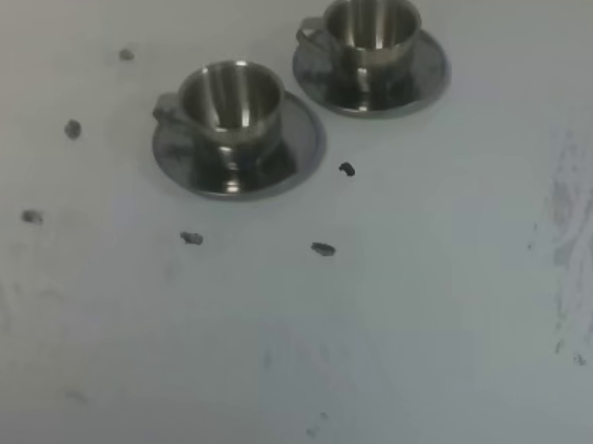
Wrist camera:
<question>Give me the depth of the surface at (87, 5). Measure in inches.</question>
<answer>The surface at (87, 5) sits about 25.5 in away.</answer>
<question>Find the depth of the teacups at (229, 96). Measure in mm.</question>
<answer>Close to 527 mm.</answer>
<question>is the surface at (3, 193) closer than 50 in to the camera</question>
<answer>Yes.</answer>
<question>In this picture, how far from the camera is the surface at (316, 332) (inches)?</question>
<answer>Around 17.5 in.</answer>
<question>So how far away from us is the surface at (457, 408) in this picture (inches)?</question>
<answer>The depth is 16.2 in.</answer>
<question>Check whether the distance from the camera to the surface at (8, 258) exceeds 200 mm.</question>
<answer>Yes.</answer>
